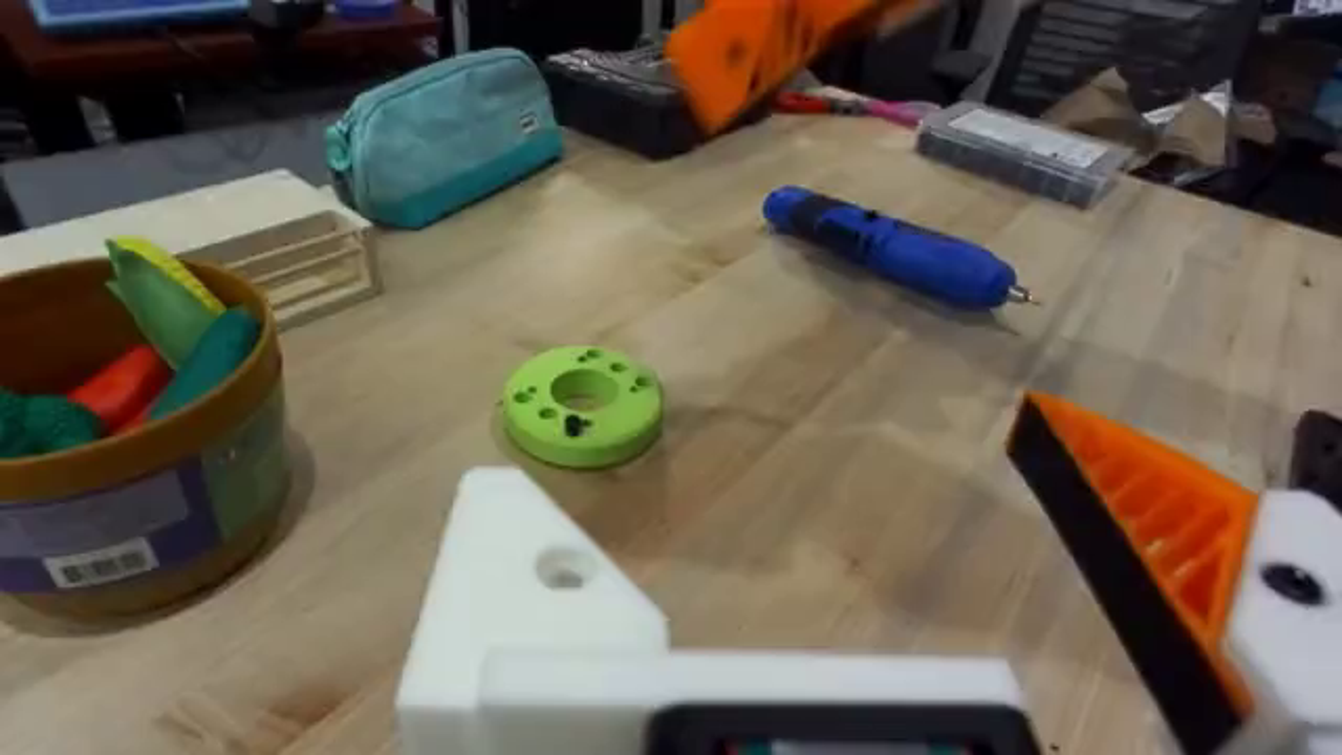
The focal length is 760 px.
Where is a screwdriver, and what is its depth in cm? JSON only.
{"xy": [919, 259], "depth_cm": 56.1}
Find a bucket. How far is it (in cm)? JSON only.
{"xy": [137, 512], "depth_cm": 27.2}
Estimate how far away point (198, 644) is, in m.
0.304
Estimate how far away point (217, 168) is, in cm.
127.7
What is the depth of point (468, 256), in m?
0.569
